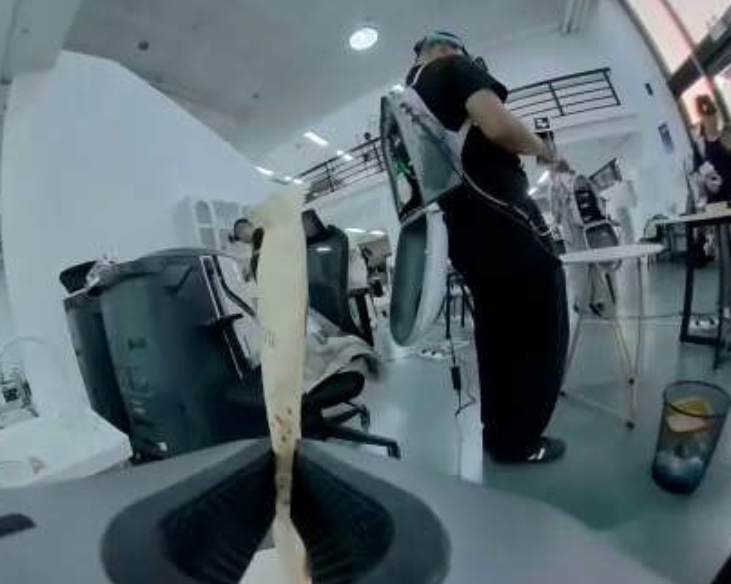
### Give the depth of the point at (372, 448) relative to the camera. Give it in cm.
113.8

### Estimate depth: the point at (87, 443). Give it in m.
0.423

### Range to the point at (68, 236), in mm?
1238

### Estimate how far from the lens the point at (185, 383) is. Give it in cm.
85.7

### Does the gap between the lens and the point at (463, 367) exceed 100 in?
nope

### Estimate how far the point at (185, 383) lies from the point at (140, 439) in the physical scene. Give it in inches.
16.3

